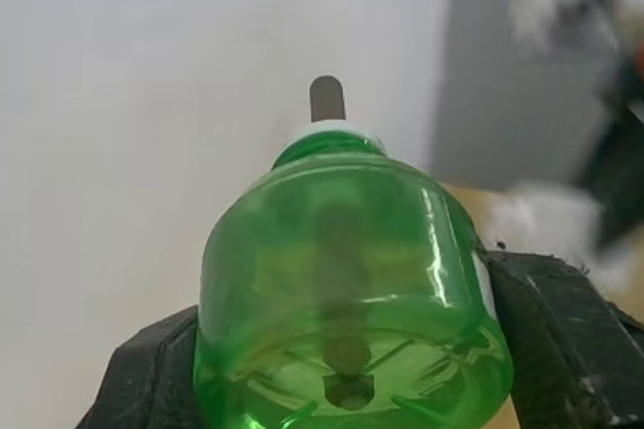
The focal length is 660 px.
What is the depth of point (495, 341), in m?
0.08
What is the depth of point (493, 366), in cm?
8.3
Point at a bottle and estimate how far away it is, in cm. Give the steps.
Location: (346, 301)
Edges: (197, 334), (479, 259)
Size in the image = sqrt((479 - 197)^2 + (334 - 259)^2) = 292 px
True size: about 3.8 cm
Depth = focal length * true size / size in the image = 660 * 3.8 / 292 = 8.6 cm
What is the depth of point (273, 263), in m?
0.09
